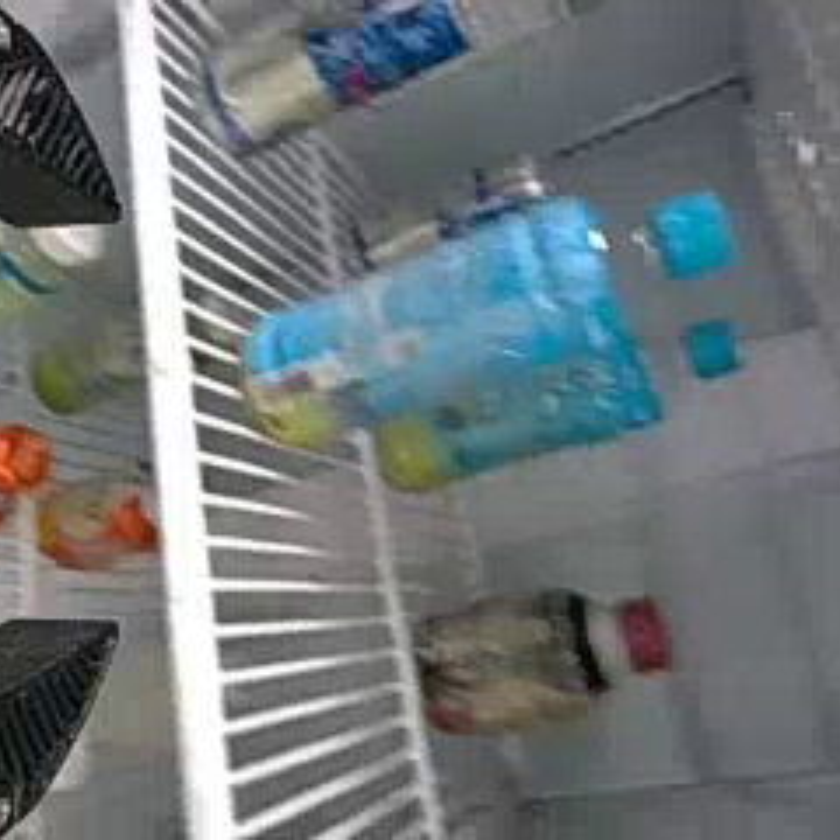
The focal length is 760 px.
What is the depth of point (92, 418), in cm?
64.4
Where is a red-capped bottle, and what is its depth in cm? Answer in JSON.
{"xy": [537, 663], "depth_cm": 37.7}
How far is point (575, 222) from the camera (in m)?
0.29
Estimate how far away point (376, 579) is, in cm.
41.9
